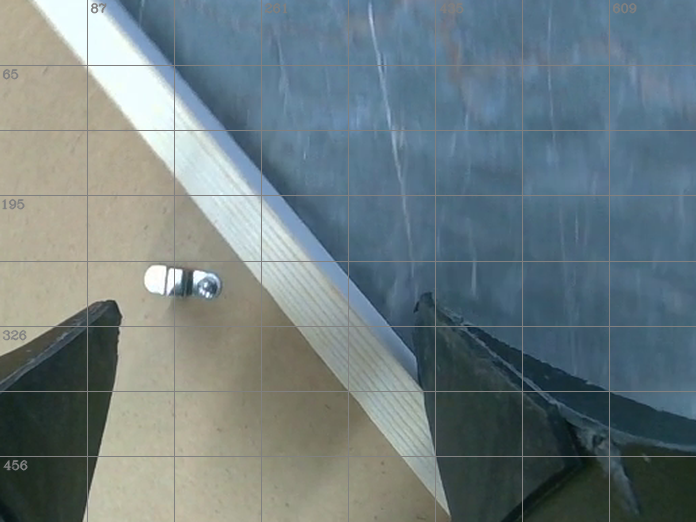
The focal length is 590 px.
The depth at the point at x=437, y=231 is 16.2 cm.
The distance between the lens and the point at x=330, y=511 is 17.1 cm.
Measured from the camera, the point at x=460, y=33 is 15.7 cm away.
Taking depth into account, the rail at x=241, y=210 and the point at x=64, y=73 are 7.2 cm apart.
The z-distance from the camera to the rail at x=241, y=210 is 16.0 cm.
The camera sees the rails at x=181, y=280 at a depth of 16.6 cm.
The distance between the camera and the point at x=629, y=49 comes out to 15.1 cm.
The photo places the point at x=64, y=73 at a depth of 16.8 cm.
